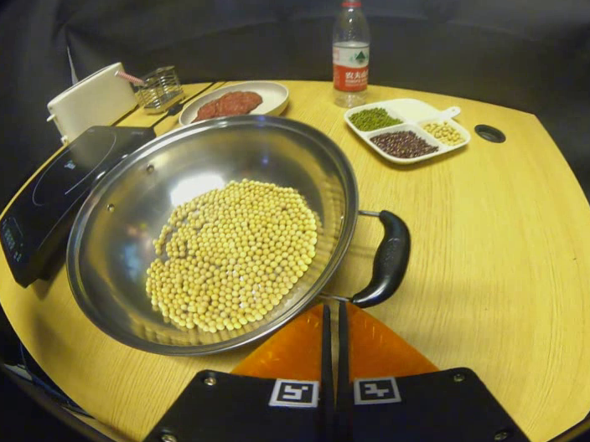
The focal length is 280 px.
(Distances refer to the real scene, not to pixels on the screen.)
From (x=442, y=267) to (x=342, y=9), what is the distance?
42.5 cm

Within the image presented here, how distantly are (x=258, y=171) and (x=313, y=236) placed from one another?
110mm

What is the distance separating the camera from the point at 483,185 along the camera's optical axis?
25.4 cm

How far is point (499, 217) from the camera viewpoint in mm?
224

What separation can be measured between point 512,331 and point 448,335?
61mm

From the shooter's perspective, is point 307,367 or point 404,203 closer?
point 307,367

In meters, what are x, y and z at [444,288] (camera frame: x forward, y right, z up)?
(0.192, 0.122, -0.067)

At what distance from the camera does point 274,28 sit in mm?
432

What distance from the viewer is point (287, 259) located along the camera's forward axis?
21.8cm

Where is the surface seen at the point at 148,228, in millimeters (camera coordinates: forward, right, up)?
(261, -159, -13)

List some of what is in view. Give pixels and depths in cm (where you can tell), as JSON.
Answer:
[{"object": "pot", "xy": [125, 225], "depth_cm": 24.9}, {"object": "divided dish", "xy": [406, 131], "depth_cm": 32.2}, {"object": "induction cooktop", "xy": [58, 182]}, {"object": "water bottle", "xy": [350, 53]}, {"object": "wooden table", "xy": [509, 267], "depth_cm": 18.6}, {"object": "toaster", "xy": [90, 102]}]

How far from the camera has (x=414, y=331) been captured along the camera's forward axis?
0.572ft

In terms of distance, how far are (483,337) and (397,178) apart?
8.34 inches

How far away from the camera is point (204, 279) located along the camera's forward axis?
0.717 ft

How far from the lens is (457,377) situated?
6.2 centimetres

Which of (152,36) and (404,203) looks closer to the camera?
(404,203)

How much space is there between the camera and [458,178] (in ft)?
0.881

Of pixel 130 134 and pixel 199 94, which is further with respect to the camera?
pixel 199 94
